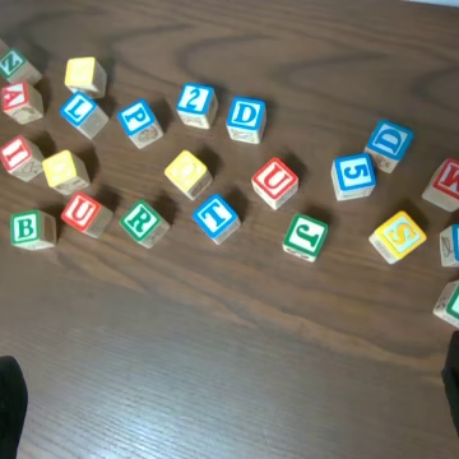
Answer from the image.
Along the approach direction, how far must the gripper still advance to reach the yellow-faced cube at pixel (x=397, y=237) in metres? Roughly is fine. Approx. 0.23 m.
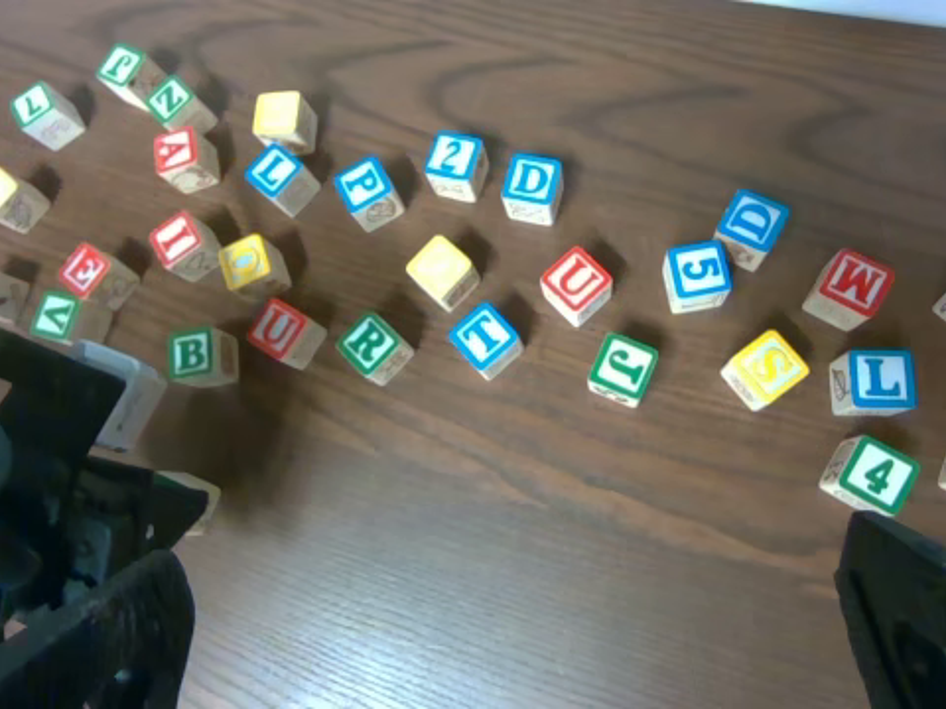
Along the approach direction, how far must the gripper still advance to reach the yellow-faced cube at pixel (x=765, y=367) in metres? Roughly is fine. Approx. 0.23 m.
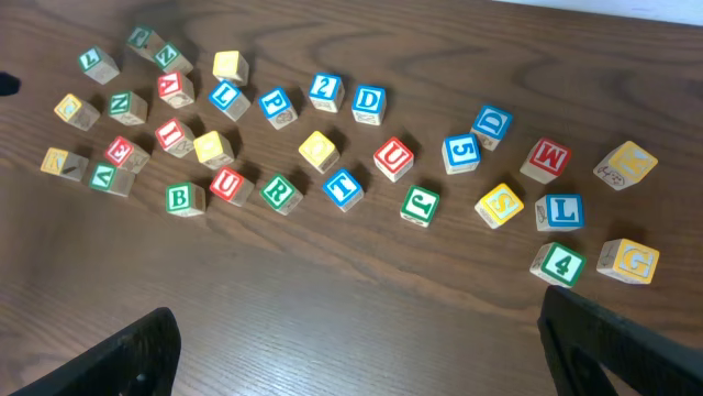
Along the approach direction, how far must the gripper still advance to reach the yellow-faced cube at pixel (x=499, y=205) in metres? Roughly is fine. Approx. 0.23 m.
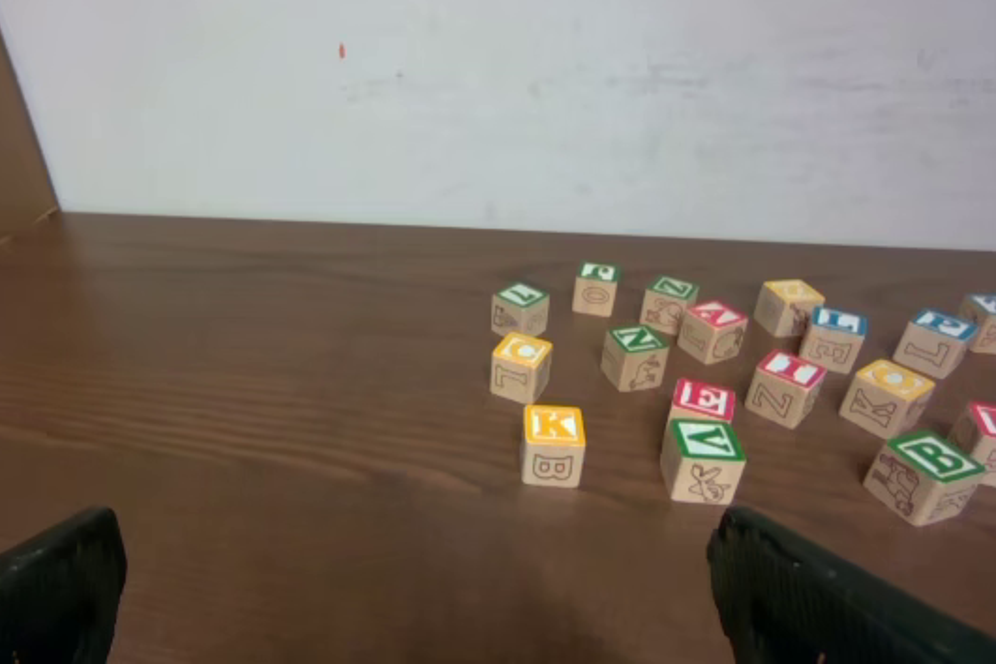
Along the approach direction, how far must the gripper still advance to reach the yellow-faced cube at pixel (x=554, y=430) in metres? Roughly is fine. Approx. 0.19 m.
